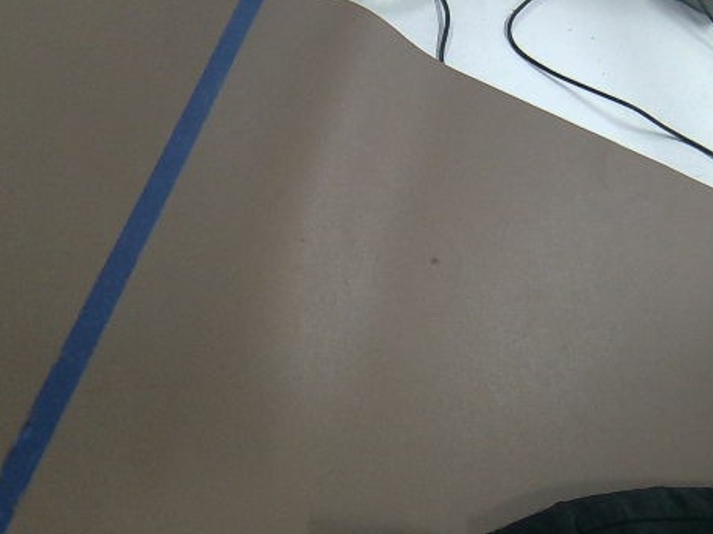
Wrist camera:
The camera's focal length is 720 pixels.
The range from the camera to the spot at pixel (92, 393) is 25.8 cm.
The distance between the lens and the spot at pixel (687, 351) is 34.4 cm.
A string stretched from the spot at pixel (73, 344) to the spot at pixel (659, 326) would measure 26.2 cm.
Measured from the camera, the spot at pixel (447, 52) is 54.2 cm away.
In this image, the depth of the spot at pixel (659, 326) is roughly 34.6 cm.
